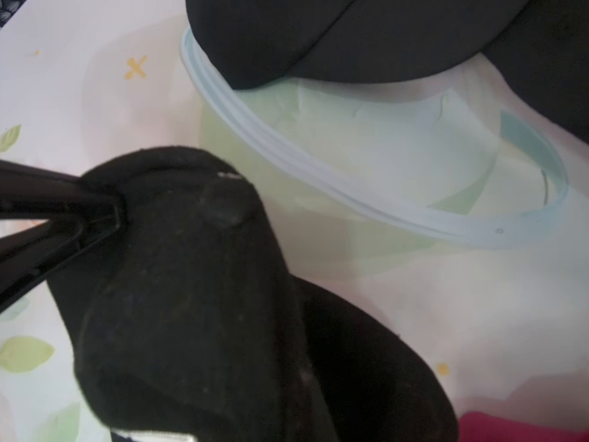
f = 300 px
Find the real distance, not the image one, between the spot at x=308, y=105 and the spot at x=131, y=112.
about 14.3 centimetres
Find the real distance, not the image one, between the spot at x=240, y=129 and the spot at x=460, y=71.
about 14.8 centimetres
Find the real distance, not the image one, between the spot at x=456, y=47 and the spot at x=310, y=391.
about 15.9 centimetres
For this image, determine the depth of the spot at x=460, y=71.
about 18.6 centimetres
